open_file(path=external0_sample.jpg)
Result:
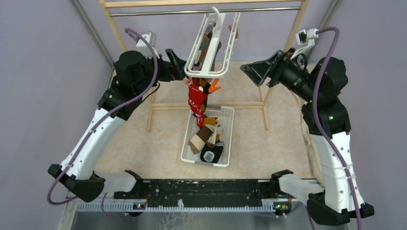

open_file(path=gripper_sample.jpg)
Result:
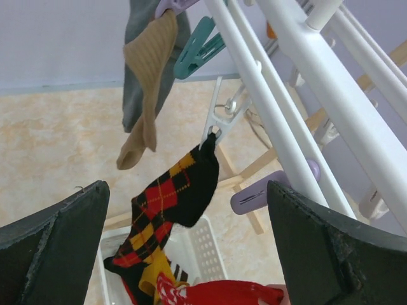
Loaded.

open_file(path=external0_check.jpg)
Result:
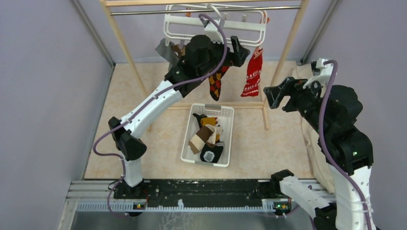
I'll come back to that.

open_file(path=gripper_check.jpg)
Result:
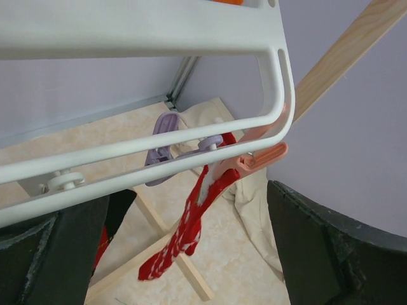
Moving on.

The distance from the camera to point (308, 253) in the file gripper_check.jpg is 10 cm.
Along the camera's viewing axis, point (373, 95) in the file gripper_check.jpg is 52 cm out.
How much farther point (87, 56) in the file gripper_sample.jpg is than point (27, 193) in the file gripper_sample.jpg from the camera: 13 cm.
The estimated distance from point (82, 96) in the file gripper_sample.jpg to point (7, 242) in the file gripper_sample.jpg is 63 cm.
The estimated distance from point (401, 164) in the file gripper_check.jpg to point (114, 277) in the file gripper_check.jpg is 56 cm.
